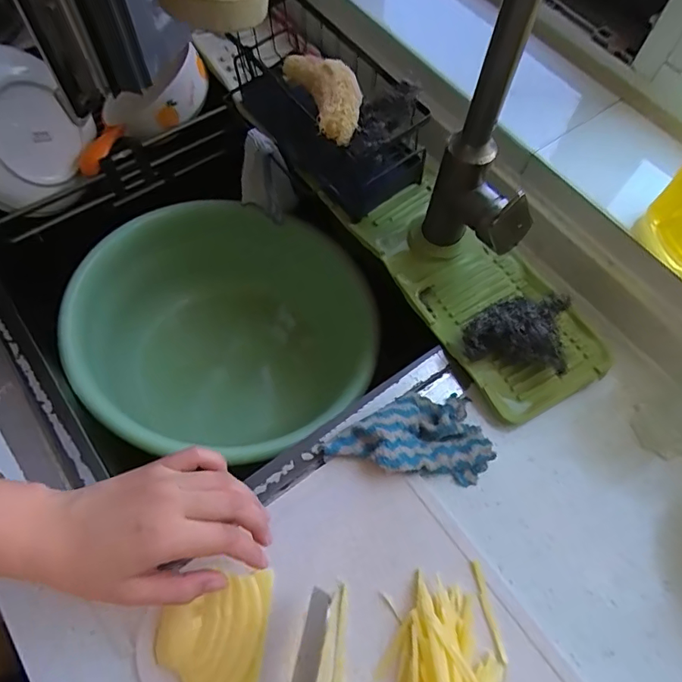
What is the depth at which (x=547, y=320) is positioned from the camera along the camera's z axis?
0.44 m

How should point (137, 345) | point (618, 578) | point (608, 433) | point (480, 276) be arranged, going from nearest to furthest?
point (618, 578) → point (608, 433) → point (480, 276) → point (137, 345)

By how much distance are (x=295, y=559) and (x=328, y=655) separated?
70 mm

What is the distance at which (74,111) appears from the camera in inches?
17.61

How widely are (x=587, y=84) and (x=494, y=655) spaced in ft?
1.80

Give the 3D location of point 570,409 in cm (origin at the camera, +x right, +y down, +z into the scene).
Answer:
(21.1, 6.3, 46.7)

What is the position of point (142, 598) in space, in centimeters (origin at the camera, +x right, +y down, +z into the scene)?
(-12.3, 16.0, 31.7)

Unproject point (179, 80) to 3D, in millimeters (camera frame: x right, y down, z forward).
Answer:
(-183, -294, 575)

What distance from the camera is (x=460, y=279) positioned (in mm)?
509

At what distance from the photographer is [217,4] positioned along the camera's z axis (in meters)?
0.23

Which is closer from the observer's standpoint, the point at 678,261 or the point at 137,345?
the point at 678,261

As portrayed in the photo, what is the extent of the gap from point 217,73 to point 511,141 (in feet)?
1.26

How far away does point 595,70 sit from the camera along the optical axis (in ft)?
1.70

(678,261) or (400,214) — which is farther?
(400,214)

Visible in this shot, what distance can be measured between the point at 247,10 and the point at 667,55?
1.471ft

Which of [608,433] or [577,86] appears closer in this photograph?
[608,433]

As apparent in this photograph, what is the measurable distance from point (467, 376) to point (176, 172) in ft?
1.48

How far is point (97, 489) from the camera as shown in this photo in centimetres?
33.9

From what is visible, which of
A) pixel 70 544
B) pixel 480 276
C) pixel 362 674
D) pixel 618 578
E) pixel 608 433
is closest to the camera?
pixel 70 544

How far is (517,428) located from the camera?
45.7 centimetres

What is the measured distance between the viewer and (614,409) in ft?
1.54

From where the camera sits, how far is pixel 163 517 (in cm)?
31.6

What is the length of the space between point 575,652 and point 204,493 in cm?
29.9
